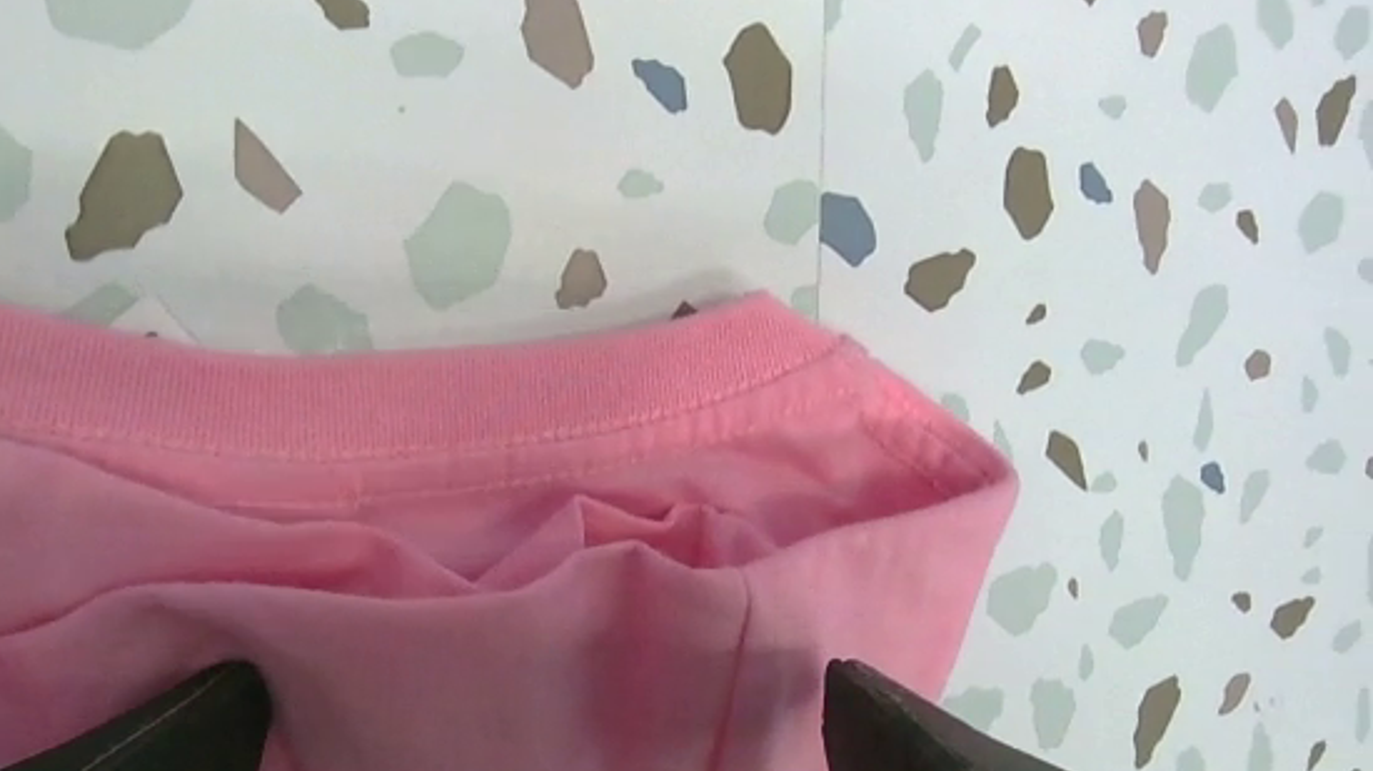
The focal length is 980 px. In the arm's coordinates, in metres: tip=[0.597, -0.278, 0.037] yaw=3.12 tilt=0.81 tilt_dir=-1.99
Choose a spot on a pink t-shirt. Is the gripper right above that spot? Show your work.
Pink t-shirt: at (542, 585)
Spot straight below the gripper: (536, 677)
Offset right in the image ~ 0.002 m
Offset up in the image ~ 0.014 m
Image right, in the arm's axes = (cos(yaw), sin(yaw)) = (cos(3.12), sin(3.12)) = (-1.000, 0.022)
Image up, in the arm's axes = (-sin(yaw), cos(yaw)) = (-0.022, -1.000)
Move = offset right * image right + offset up * image up = 0.002 * (-1.000, 0.022) + 0.014 * (-0.022, -1.000) = (-0.002, -0.014) m
New position = tip + move = (0.597, -0.278) + (-0.002, -0.014) = (0.595, -0.292) m
Length of the move = sqrt((-0.002)**2 + (-0.014)**2) = 0.014 m
Lined up (within 0.02 m)? 0.014 < 0.02, so yes
